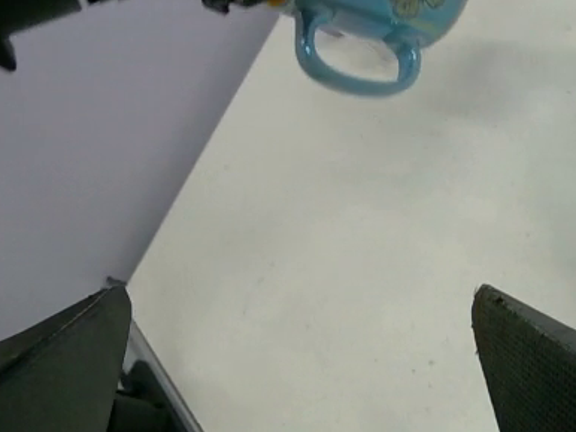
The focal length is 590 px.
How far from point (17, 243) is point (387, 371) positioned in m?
0.54

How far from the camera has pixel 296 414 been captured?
1.594ft

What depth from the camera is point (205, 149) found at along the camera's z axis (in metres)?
0.80

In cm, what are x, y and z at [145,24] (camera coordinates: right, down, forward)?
(-18.1, -24.4, 74.9)

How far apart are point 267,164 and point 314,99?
0.294ft

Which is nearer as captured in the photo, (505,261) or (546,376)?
(546,376)

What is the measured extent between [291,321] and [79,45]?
0.44m

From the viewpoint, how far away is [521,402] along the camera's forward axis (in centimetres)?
11.3

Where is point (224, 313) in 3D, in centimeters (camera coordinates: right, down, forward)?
(-6.6, 10.2, 61.6)

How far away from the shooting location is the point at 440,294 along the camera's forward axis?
42.9 cm

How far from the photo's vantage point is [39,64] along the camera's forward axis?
704mm

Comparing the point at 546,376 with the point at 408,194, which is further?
the point at 408,194

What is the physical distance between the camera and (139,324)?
0.74m

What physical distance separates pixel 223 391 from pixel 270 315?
0.09 meters

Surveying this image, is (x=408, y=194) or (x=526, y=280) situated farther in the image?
(x=408, y=194)

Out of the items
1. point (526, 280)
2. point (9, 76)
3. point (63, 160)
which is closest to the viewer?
point (526, 280)

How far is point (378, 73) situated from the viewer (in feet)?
1.92

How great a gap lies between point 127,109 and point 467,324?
54.4cm

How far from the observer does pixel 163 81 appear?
2.580 feet

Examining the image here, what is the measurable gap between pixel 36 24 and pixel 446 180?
31.5 cm

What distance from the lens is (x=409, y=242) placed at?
0.47m

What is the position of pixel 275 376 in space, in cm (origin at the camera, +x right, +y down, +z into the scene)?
(-1.1, 14.3, 52.3)

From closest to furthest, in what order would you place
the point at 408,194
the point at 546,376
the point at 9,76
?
the point at 546,376
the point at 408,194
the point at 9,76
